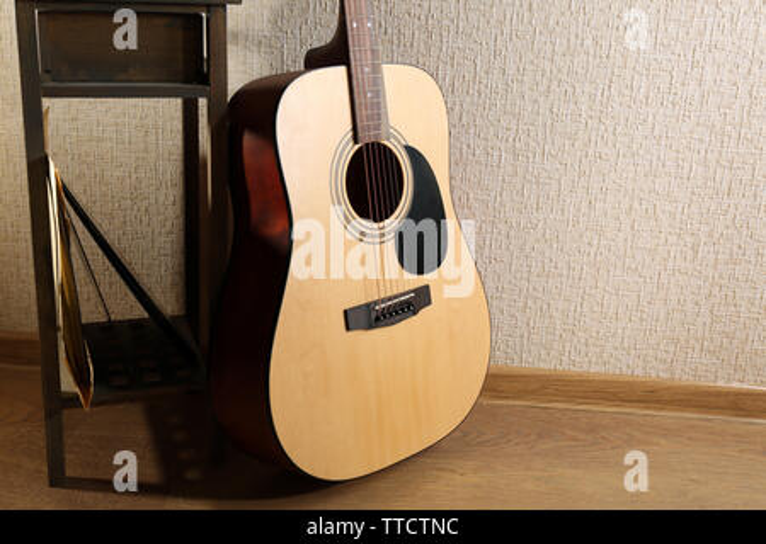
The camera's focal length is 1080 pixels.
farther target (the surface at x=310, y=4, the surface at x=344, y=123): surface at x=310, y=4
the surface at x=708, y=230 depth value (m): 1.57
the guitar bridge @ x=388, y=310 camera depth (m): 1.33
spatial distance the surface at x=690, y=22 to the guitar bridge @ x=388, y=310 (m): 0.59
distance between the surface at x=708, y=230 and the sound hole @ x=375, y=182 (m): 0.54
depth at the sound hole @ x=375, y=182 (m): 1.34
camera range to the surface at x=690, y=22 (m): 1.49
